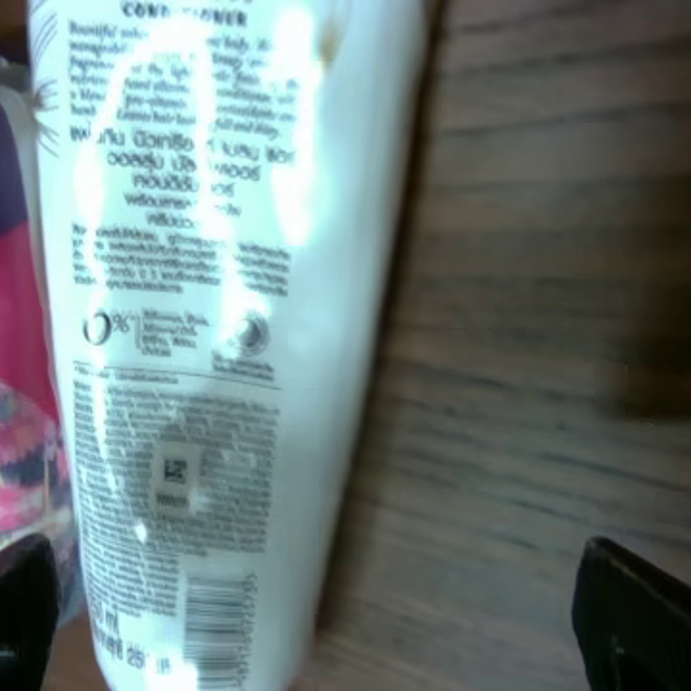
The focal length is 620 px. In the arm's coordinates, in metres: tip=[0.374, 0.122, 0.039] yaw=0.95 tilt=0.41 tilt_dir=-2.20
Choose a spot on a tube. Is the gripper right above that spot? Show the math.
Tube: at (223, 106)
Spot straight below the gripper: (399, 423)
Offset right in the image ≈ -0.023 m
Offset up in the image ≈ 0.065 m
Image right, in the arm's axes = (cos(yaw), sin(yaw)) = (cos(0.95), sin(0.95)) = (0.582, 0.813)
Image up, in the arm's axes = (-sin(yaw), cos(yaw)) = (-0.813, 0.582)
Move = offset right · image right + offset up · image up = -0.023 · (0.582, 0.813) + 0.065 · (-0.813, 0.582) = (-0.066, 0.019) m
New position = tip + move = (0.374, 0.122) + (-0.066, 0.019) = (0.308, 0.141) m
Distance to move = √((-0.066)² + 0.019²) = 0.069 m
Lined up (within 0.02 m)? 0.069 ≥ 0.02, so no
